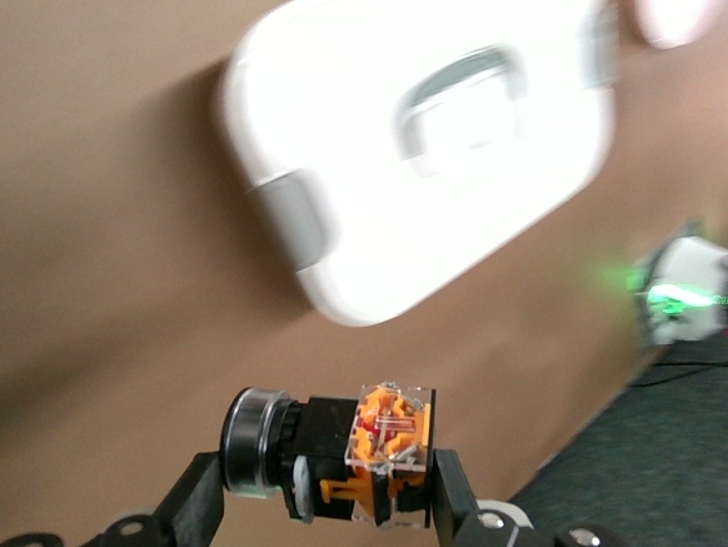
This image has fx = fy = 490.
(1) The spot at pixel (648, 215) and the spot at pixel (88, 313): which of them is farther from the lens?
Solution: spot at pixel (648, 215)
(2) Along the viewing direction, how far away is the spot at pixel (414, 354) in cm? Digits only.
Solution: 64.5
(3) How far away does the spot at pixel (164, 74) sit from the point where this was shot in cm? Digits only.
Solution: 40.0
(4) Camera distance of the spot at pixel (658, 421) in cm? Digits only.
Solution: 94.1
